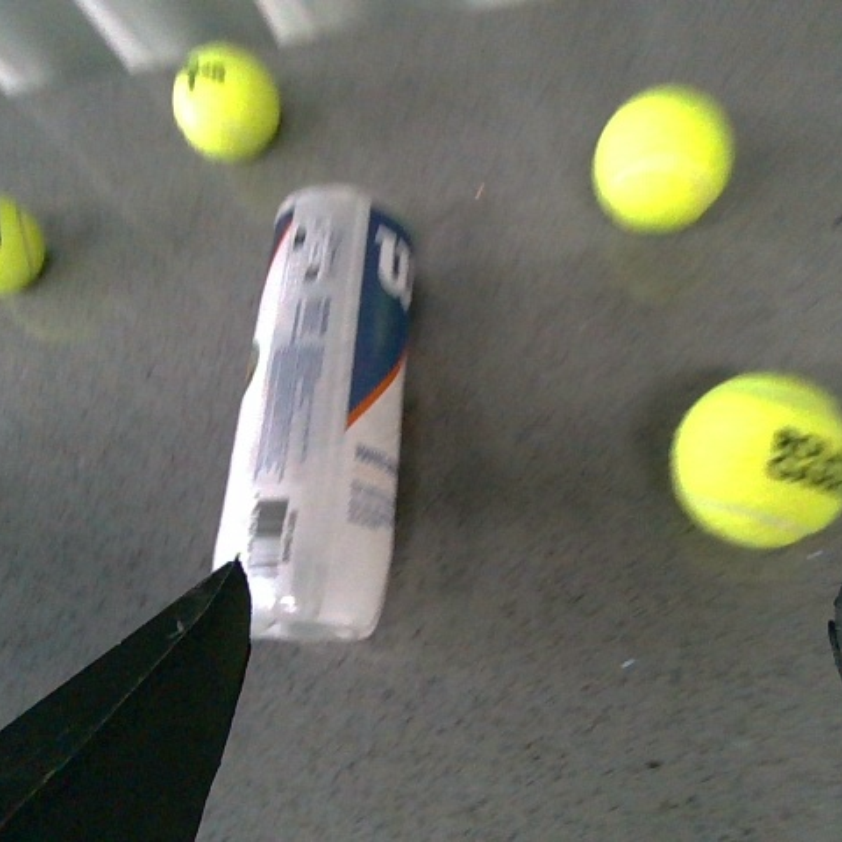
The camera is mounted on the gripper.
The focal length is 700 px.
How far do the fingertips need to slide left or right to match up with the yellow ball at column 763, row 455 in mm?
93 mm to the right

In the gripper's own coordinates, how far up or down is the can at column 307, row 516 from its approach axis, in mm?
99 mm down

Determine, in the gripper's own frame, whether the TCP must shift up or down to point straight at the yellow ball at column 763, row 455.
down

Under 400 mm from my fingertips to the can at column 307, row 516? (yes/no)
yes

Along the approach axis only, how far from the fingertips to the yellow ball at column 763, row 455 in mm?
130 mm

